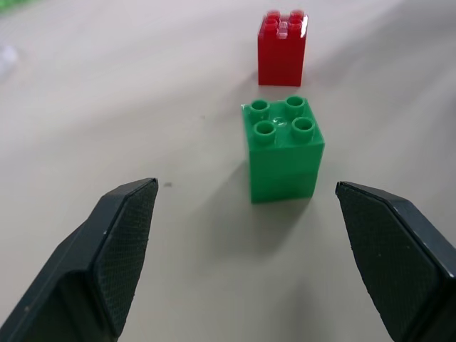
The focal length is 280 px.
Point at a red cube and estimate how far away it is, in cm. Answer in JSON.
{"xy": [283, 47], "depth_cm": 18.5}
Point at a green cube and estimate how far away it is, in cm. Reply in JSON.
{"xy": [283, 149], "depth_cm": 11.8}
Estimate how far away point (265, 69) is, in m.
0.20
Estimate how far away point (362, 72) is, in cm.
20.0
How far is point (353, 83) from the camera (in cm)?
19.3
